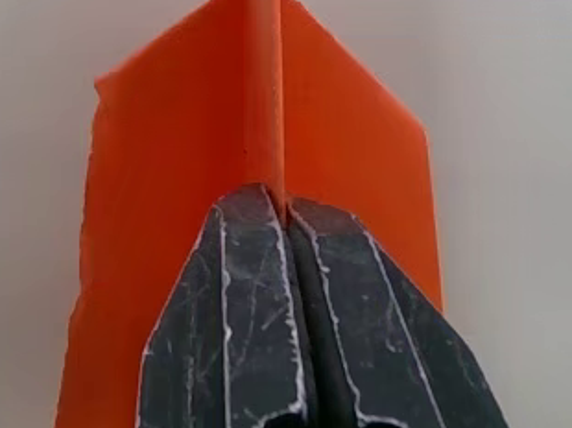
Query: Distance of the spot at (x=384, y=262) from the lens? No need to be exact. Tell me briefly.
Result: Maybe 8 centimetres.
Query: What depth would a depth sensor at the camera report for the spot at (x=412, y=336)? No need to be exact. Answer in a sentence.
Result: The camera is 7 centimetres from the spot at (x=412, y=336).
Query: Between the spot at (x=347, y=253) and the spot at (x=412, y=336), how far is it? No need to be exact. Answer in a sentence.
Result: That's roughly 1 centimetre.
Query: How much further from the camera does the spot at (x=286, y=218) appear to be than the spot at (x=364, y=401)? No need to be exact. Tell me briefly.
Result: by 2 centimetres
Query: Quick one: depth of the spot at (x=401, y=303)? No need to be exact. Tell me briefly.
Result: Approximately 7 centimetres.
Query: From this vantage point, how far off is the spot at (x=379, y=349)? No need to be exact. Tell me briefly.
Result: Estimated at 7 centimetres.
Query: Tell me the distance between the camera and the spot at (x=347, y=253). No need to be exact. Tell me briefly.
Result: Roughly 8 centimetres from the viewpoint.
